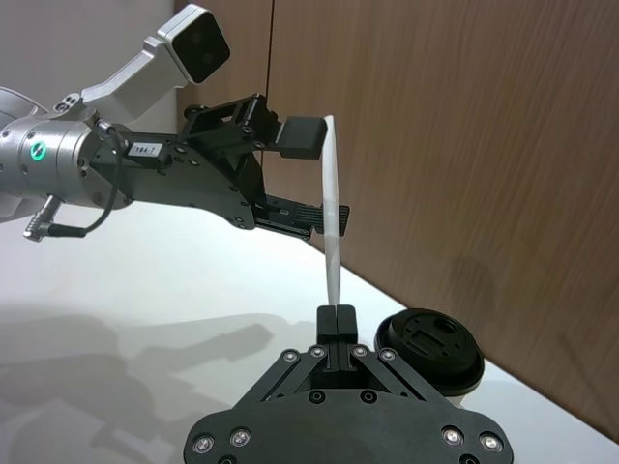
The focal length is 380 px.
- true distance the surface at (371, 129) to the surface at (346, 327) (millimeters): 390
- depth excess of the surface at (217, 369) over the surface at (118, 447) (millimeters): 81
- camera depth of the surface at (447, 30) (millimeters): 397
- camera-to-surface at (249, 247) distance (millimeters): 603
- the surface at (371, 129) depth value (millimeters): 500
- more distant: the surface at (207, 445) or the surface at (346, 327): surface at (346, 327)
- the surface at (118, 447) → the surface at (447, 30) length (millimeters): 501
